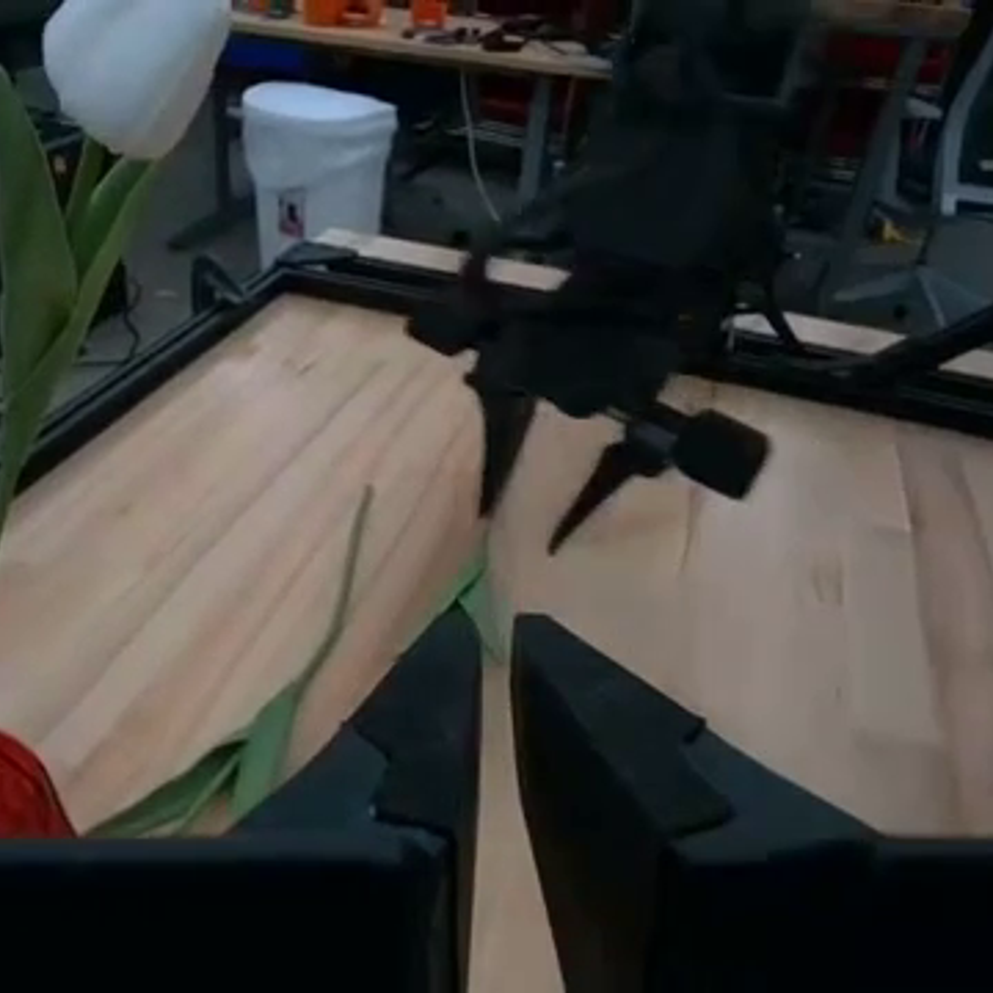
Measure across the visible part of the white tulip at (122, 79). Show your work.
Real size ≈ 3.3 cm
Opposite edges: (51, 79), (211, 79)
Size in pixels = 211 − 51 = 160 px
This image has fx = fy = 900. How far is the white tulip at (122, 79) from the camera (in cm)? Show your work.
Distance from the camera = focal length × real size ÷ size in pixels = 900 × 3.3 ÷ 160 = 18.6 cm
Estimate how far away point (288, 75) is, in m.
2.969
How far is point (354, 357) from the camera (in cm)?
72.3
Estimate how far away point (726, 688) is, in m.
0.450
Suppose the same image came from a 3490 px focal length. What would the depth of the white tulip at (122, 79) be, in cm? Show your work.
Distance from the camera = focal length × real size ÷ size in pixels = 3490 × 3.3 ÷ 160 = 72.0 cm
